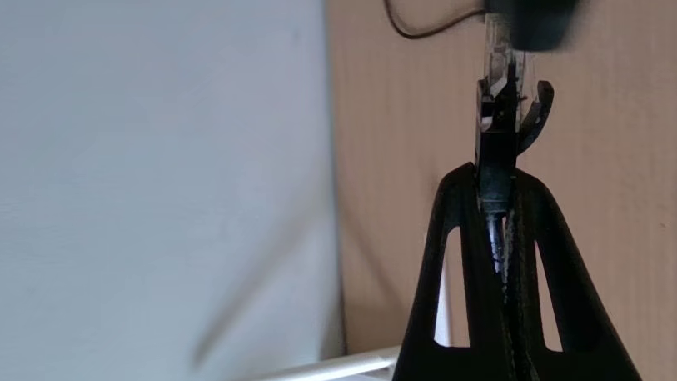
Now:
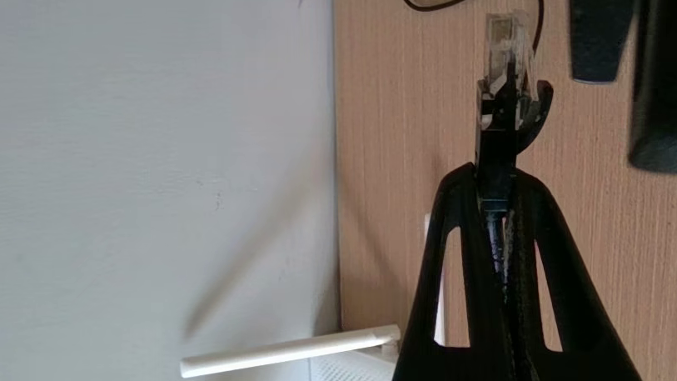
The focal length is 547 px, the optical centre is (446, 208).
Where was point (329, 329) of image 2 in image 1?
[335, 353]
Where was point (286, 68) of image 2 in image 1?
[285, 101]
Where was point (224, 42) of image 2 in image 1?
[225, 77]
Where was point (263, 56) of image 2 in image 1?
[263, 89]
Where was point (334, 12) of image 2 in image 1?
[329, 47]
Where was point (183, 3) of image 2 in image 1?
[185, 42]
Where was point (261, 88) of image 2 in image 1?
[261, 120]
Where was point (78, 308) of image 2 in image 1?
[89, 339]
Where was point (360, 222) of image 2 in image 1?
[363, 246]
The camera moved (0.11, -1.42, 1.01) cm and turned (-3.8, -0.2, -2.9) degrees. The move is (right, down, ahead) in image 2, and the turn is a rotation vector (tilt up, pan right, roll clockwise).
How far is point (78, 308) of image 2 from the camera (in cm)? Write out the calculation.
Same point in image 1: (89, 339)
Lens distortion: small
With the camera's turn undone = (89, 339) rotated by (3.8, 0.2, 2.9) degrees = (91, 283)
Parallax in y = 283 - 308 = -25 px
Pixels from centre = 283 - 208 = 75 px
Depth = (focal length · move down - pixels from centre · move ahead) / parallax = (547 · (-1.42) - 75 · 1.01) / (-25) = (-776.74 - 75.75) / (-25) = -852.49 / (-25) = 34.1 cm
